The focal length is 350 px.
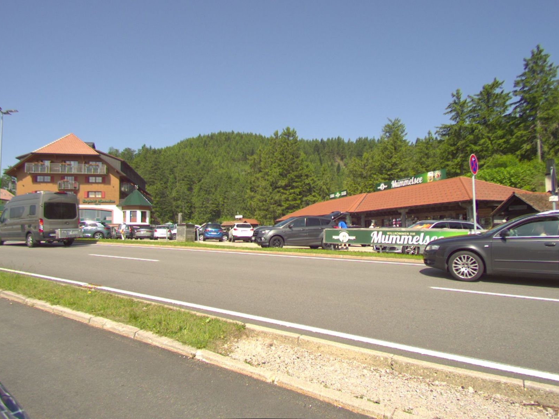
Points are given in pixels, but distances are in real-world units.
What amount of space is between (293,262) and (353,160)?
6554cm

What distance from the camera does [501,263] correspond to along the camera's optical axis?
7026 millimetres

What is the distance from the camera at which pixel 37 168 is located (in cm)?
6510

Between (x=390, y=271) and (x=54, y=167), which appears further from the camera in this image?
(x=54, y=167)

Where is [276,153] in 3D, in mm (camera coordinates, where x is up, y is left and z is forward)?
(10823, 524, 68798)

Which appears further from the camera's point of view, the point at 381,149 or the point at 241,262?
the point at 381,149

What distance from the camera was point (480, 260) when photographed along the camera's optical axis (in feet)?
24.1

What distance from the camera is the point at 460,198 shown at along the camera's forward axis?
27.4 meters

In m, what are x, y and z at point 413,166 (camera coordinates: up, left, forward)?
(7.97, -25.65, 68.05)

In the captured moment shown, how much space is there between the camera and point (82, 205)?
1720 centimetres

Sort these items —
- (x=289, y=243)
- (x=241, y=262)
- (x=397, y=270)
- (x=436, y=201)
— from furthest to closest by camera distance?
(x=436, y=201)
(x=289, y=243)
(x=241, y=262)
(x=397, y=270)

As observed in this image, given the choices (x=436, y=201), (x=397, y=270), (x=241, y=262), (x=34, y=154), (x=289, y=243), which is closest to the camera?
(x=397, y=270)

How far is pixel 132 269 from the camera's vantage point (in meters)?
9.30

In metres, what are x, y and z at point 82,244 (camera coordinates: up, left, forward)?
(-1.94, 11.06, 19.12)

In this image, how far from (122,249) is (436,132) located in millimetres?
62591

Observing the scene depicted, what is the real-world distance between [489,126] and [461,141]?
5328 millimetres

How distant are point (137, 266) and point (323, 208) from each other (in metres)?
42.5

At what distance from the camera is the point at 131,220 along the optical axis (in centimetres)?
6666

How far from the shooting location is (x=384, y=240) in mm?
12069

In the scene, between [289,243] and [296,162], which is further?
[296,162]

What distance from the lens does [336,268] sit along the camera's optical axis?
942 cm

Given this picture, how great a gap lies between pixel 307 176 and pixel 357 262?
61605 mm

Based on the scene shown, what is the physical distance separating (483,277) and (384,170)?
209 feet
